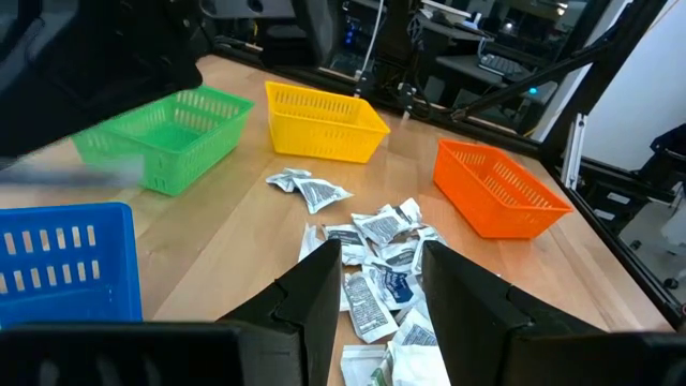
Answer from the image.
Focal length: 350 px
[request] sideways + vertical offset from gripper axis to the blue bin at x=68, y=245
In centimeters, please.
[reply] Left by 17.0 cm and down by 3.8 cm
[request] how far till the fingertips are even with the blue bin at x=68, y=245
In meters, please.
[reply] 0.079 m
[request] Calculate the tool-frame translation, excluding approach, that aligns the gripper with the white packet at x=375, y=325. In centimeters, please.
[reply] Right by 1.0 cm and down by 11.2 cm
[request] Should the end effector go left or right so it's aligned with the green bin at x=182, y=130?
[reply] Left
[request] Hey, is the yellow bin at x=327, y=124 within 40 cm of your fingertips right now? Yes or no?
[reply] Yes
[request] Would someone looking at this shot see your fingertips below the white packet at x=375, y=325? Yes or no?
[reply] No
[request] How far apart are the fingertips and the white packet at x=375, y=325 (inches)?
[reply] 6.0 in
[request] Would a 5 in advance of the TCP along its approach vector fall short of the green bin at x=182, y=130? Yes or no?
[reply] Yes
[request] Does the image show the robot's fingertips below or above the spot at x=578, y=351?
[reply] Above
